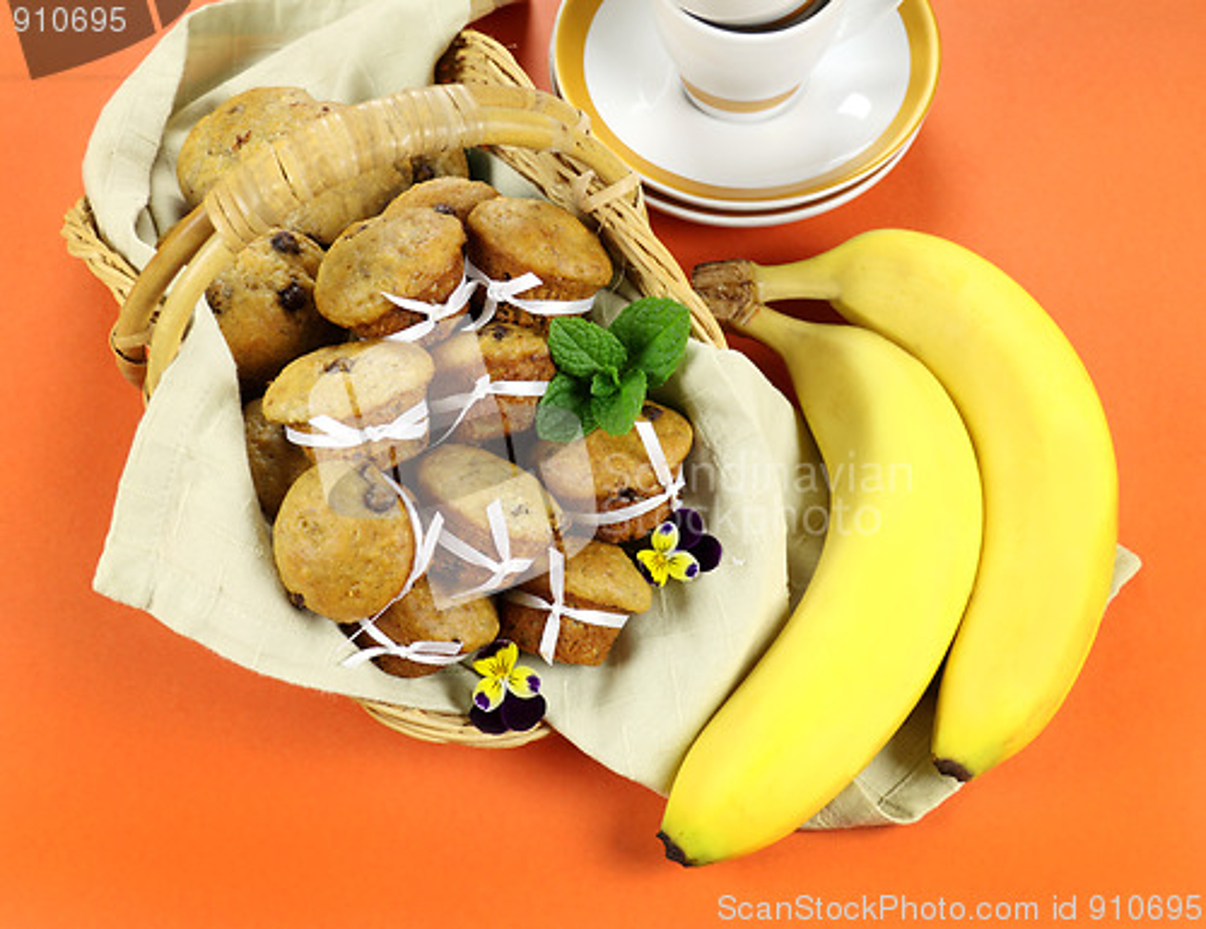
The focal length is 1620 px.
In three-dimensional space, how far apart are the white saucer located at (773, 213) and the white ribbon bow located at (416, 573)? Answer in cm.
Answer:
19.3 cm
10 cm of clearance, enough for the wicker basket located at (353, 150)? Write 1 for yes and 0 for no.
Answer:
0
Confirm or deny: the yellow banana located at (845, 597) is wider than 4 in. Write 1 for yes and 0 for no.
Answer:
0
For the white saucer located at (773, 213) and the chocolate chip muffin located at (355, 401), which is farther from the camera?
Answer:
the white saucer
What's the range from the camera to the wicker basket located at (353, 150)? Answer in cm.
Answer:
48.2 cm
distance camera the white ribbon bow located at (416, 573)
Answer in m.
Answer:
0.510 m
